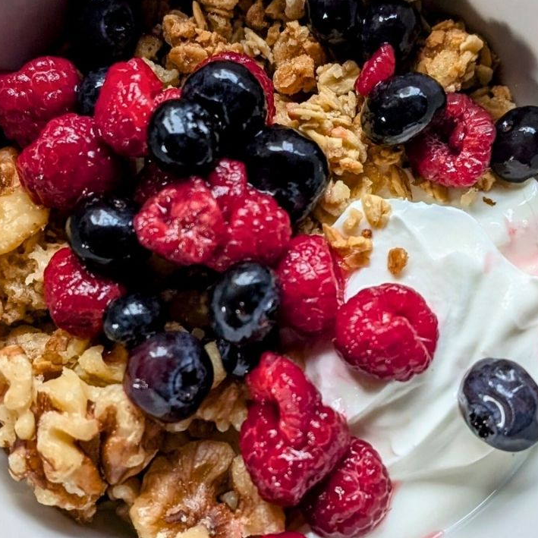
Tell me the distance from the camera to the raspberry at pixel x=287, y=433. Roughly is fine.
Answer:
Around 0.26 m
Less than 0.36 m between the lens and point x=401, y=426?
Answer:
Yep
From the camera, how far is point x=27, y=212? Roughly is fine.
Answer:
Around 0.27 m
